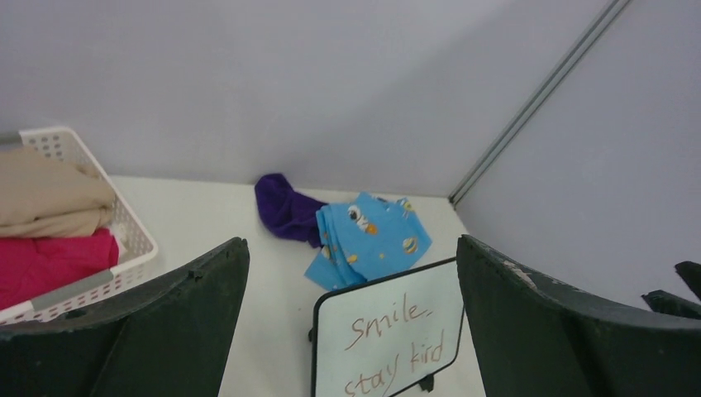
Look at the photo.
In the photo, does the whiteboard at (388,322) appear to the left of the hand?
no

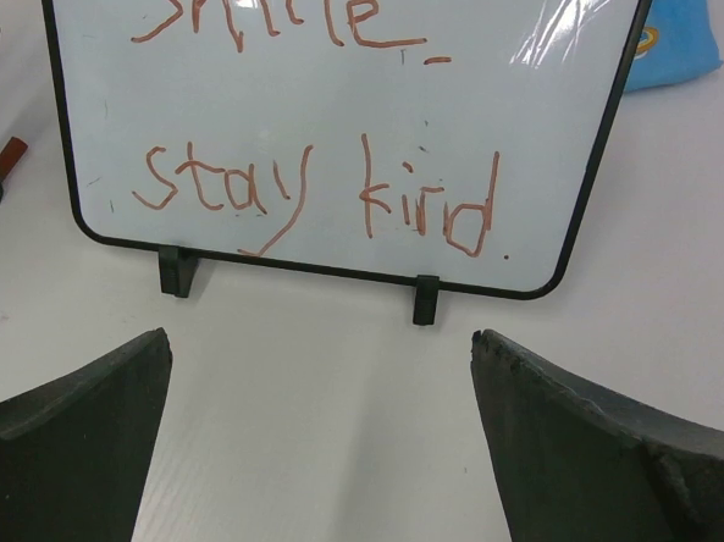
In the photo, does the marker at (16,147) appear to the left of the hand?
yes

